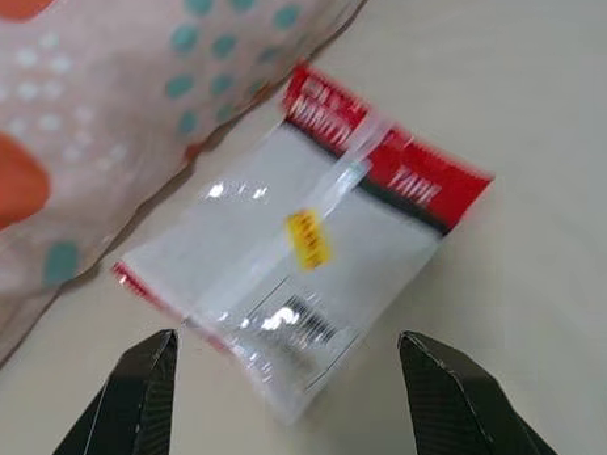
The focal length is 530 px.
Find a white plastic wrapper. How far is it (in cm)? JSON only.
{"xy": [294, 249], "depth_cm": 29.5}
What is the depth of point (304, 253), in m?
0.293
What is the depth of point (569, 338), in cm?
24.2
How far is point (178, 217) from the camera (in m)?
0.321
